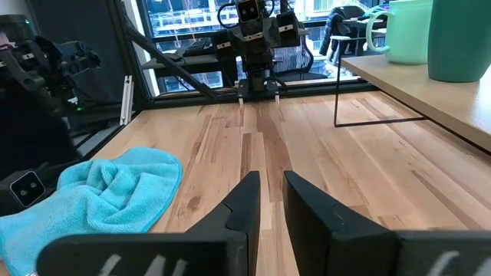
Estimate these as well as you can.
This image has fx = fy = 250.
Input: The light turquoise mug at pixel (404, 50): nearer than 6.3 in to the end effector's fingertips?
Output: no
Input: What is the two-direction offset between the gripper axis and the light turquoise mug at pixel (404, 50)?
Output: 9.2 in to the right, 2.0 in up
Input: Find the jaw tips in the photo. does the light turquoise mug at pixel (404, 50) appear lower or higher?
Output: higher
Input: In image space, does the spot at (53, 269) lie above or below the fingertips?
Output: below
